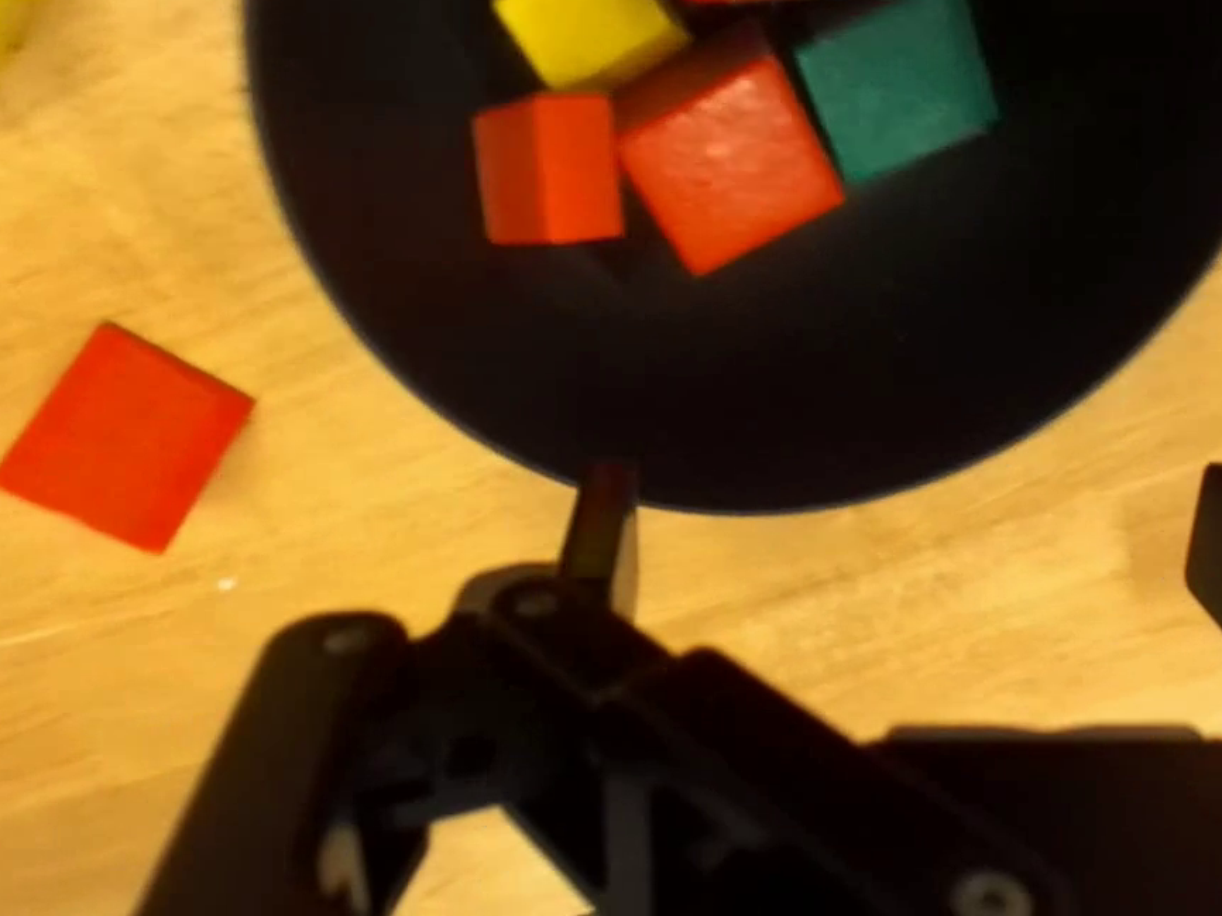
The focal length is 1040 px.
**Horizontal centring check: should the green block at (895, 74) move left or right, with the camera held still?**
left

**Does the green block at (895, 74) measure more than 7 centimeters in width? Answer yes or no.**
No

**Toward which side of the frame must the green block at (895, 74) be moved to get to the small yellow block at (587, 17)? Say left or right.**
left

**With respect to the green block at (895, 74), what is the relative position of the small red block at (543, 137) along the camera's left/right, up/down and forward/back axes? (Unit: centimetres)**
left: 6.7, down: 1.5, back: 0.9

